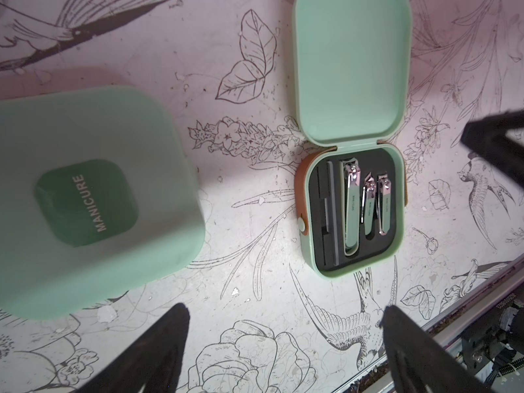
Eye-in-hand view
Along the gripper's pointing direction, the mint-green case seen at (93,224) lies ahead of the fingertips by 3.9cm.
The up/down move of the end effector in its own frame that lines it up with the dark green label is 3.4cm up.
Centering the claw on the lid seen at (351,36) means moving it 5.6cm to the right and 11.6cm up.
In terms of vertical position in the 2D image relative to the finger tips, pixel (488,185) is further up.
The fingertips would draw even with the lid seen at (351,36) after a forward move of 16.8cm.
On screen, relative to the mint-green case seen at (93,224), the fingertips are lower.
